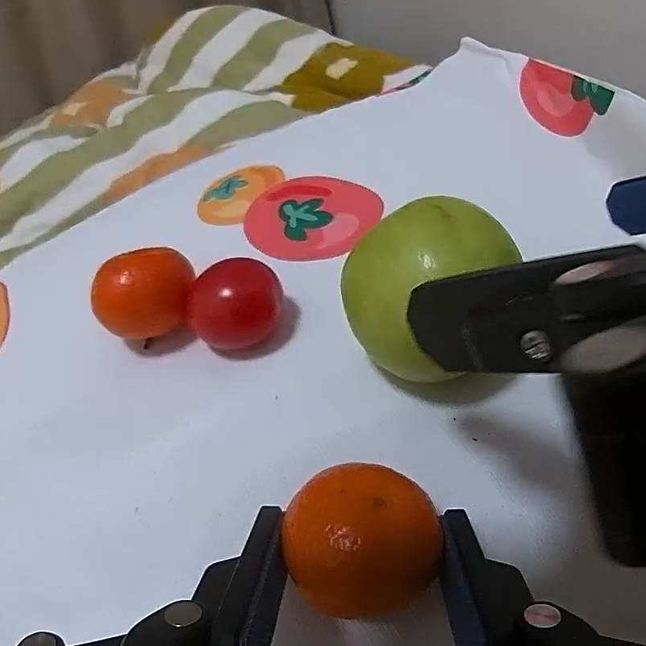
Which statement about distance from the camera is true: the mandarin at (360, 529) is nearer or the cherry tomato at (235, 303) is nearer?
Answer: the mandarin is nearer
To stack the cherry tomato at (235, 303) on top of the mandarin at (360, 529), which way across the picture must the cherry tomato at (235, 303) be moved, left or right?
Answer: right
To reach the fruit-print cloth at (64, 481) from the image centre, should the gripper move towards or away from the image's left edge?
Answer: towards
The arm nudges the cherry tomato at (235, 303) directly toward the mandarin at (360, 529). In which image direction does the cherry tomato at (235, 303) move, left or right?
Answer: right
Would it be wrong to say the part of the fruit-print cloth at (64, 481) is in the right half of the picture?
Answer: yes
Suppose a radar at the camera lens pinged once. Would the echo off the mandarin at (360, 529) arrive before the echo off the cherry tomato at (235, 303)?
Answer: yes
